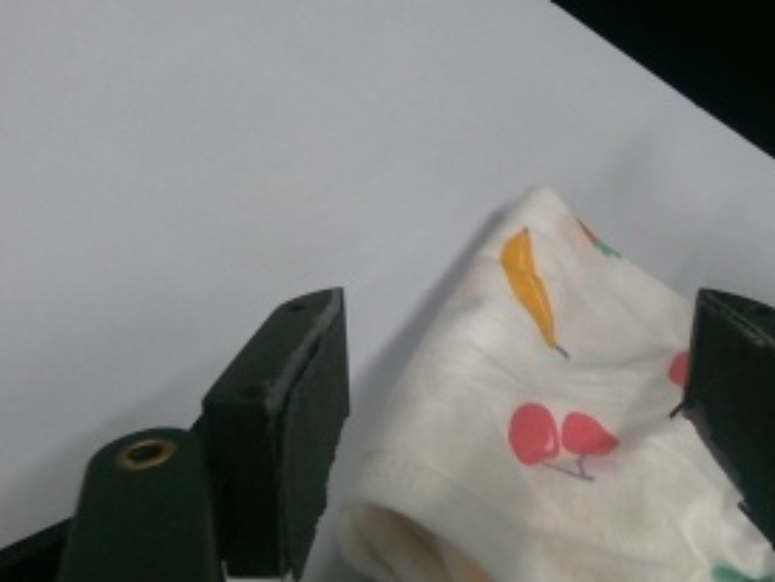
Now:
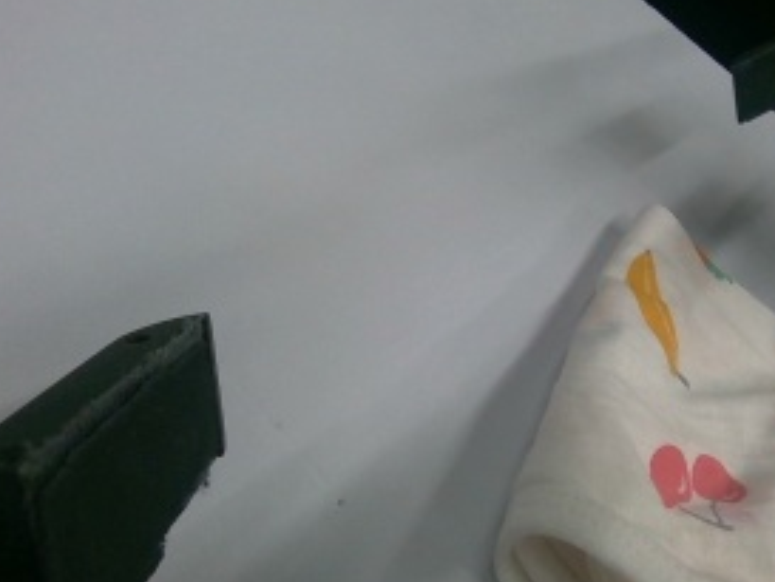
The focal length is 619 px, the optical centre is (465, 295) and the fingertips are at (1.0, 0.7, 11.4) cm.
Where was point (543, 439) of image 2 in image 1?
[385, 412]
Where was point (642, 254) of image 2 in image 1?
[519, 232]
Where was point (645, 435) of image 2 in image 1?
[503, 397]
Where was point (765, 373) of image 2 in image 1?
[651, 343]
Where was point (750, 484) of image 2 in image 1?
[624, 436]
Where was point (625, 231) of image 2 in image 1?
[507, 212]
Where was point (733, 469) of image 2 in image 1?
[608, 425]
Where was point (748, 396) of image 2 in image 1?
[632, 363]
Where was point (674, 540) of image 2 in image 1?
[518, 499]
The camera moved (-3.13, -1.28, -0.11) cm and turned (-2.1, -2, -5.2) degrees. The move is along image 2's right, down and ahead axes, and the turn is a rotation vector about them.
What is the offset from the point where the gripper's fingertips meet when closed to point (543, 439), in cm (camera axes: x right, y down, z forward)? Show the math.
Same point in image 1: (385, 412)
Lens distortion: small
Corrected for the turn = (385, 412) rotated by (2.1, 2, 5.2) degrees = (398, 382)
Parallax in x = 398 - 543 = -145 px
Pixels from centre = 398 - 465 = -67 px
Depth = (focal length · move right - pixels from centre · move ahead) / parallax = (619 · (-3.13) - (-67) · (-0.11)) / (-145) = (-1937.47 - 7.37) / (-145) = -1944.84 / (-145) = 13.4 cm
Right of the camera = (x - centre x) · depth / focal length = (543 - 465) · 13.4 / 619 = 1.7 cm
Down from the camera = (y - centre y) · depth / focal length = (439 - 295) · 13.4 / 619 = 3.1 cm
Offset = (right, down, depth) - fingertips = (1.7, 3.1, 13.4) - (1.0, 0.7, 11.4) = (0.7, 2.4, 2.0) cm
Is that point where the fingertips would close? no
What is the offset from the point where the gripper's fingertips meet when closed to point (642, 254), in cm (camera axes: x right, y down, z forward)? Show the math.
Same point in image 1: (519, 232)
Lens distortion: small
Corrected for the turn = (519, 232) rotated by (2.1, 2, 5.2) degrees = (548, 215)
Parallax in x = 548 - 642 = -94 px
Pixels from centre = 548 - 465 = 83 px
Depth = (focal length · move right - pixels from centre · move ahead) / parallax = (619 · (-3.13) - 83 · (-0.11)) / (-94) = (-1937.47 - (-9.13)) / (-94) = -1928.34 / (-94) = 20.5 cm
Right of the camera = (x - centre x) · depth / focal length = (642 - 465) · 20.5 / 619 = 5.9 cm
Down from the camera = (y - centre y) · depth / focal length = (254 - 295) · 20.5 / 619 = -1.4 cm
Offset = (right, down, depth) - fingertips = (5.9, -1.4, 20.5) - (1.0, 0.7, 11.4) = (4.9, -2.1, 9.1) cm
Is that point where the fingertips would close? no
